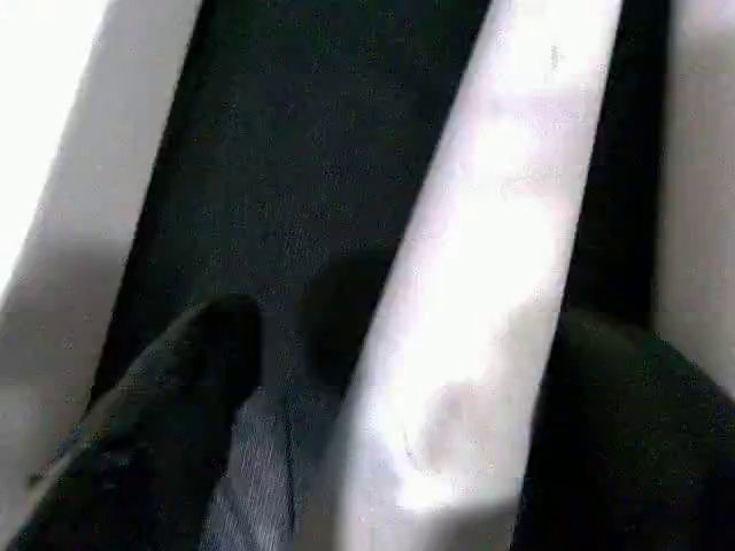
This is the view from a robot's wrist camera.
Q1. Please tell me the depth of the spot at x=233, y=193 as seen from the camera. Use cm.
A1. 15.2 cm

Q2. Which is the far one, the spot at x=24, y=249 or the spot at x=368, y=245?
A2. the spot at x=368, y=245

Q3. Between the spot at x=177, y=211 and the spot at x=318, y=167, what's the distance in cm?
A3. 4.9 cm

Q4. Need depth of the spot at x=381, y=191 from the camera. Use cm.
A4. 14.7 cm

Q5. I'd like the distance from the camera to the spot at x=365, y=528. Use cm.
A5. 7.4 cm

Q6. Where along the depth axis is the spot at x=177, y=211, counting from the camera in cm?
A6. 15.1 cm

